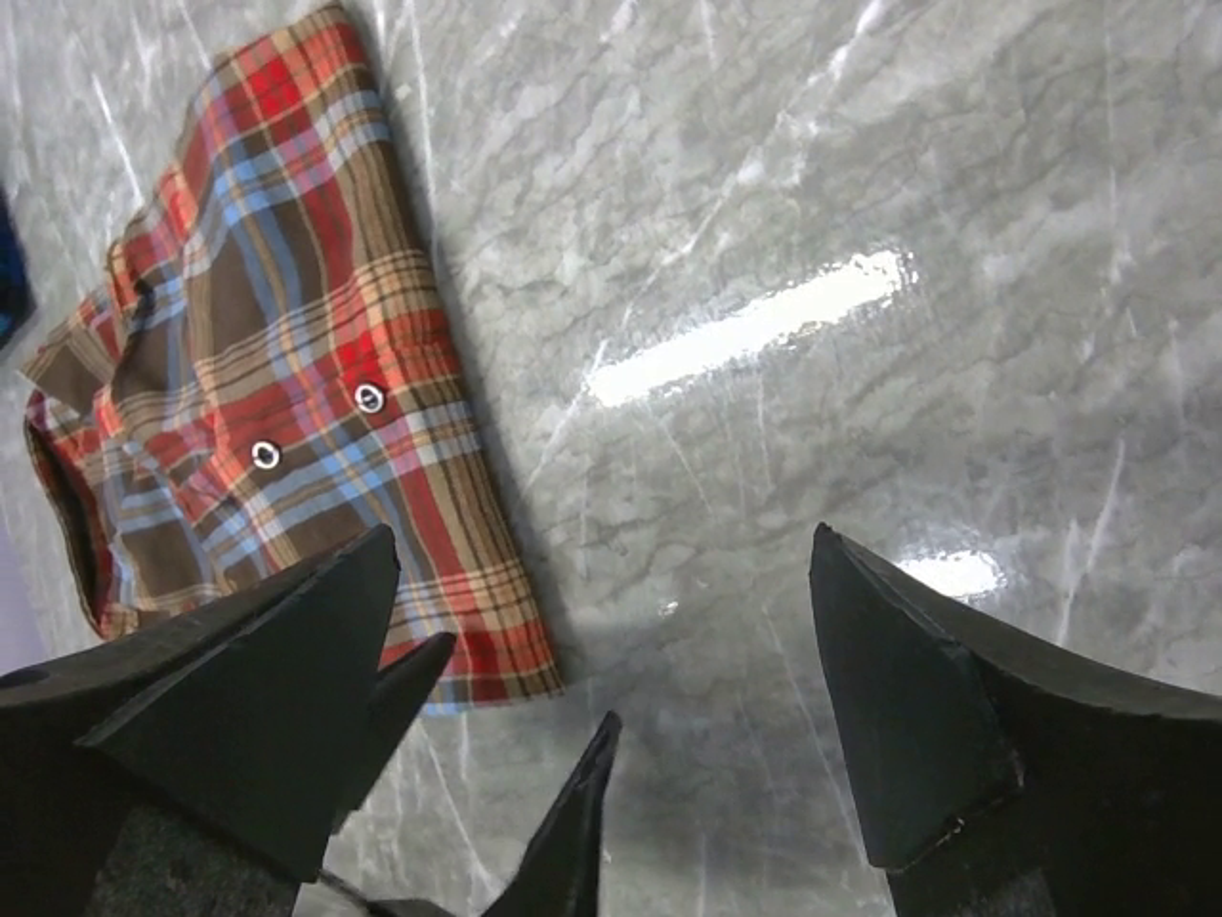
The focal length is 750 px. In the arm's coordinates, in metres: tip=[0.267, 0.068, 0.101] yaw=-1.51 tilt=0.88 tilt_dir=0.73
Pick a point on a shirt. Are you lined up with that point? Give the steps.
Shirt: pixel (249, 402)
Where the gripper would land, going straight down: (801, 462)
Gap right in the image ≈ -0.230 m
Gap up in the image ≈ 0.003 m
Image right, in the arm's axes = (cos(yaw), sin(yaw)) = (cos(-1.51), sin(-1.51)) = (0.061, -0.998)
Image up, in the arm's axes = (-sin(yaw), cos(yaw)) = (0.998, 0.061)
Move = gap right · image right + gap up · image up = -0.230 · (0.061, -0.998) + 0.003 · (0.998, 0.061) = (-0.011, 0.230) m
Goal = tip + move = (0.267, 0.068) + (-0.011, 0.230) = (0.256, 0.298) m
Length of the move = √((-0.011)² + 0.230²) = 0.230 m
Lined up (within 0.02 m)? 0.230 ≥ 0.02, so no
